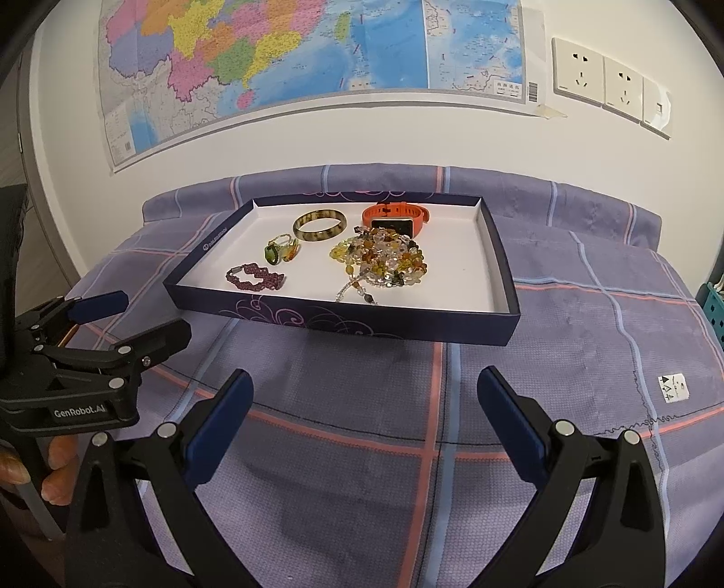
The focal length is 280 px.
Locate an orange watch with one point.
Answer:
[395,215]

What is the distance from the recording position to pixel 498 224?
12.01 inches

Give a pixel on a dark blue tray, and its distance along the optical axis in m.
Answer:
(344, 320), 0.187 m

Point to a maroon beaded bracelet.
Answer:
(255, 279)

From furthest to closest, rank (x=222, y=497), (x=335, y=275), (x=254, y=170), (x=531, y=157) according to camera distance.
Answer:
(x=254, y=170), (x=531, y=157), (x=335, y=275), (x=222, y=497)

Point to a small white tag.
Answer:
(673, 387)

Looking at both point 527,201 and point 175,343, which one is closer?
point 175,343

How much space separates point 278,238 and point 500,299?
244mm

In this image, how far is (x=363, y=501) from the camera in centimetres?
10.9

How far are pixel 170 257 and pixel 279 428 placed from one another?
0.302 m

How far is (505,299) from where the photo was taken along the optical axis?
0.183 meters

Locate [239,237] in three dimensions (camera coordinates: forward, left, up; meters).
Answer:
(0.328, 0.160, 0.070)

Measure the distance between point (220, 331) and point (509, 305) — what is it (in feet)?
0.734

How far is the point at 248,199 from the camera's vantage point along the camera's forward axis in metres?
0.428

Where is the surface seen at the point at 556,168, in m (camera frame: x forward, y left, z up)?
(0.306, -0.280, 0.179)

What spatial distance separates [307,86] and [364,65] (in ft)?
0.291

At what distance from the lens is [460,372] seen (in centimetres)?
16.4

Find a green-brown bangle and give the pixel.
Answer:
[320, 227]

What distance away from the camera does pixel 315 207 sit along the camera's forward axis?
1.112 ft

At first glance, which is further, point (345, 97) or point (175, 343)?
point (345, 97)

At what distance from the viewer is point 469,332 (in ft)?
0.559

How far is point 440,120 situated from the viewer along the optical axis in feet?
1.037
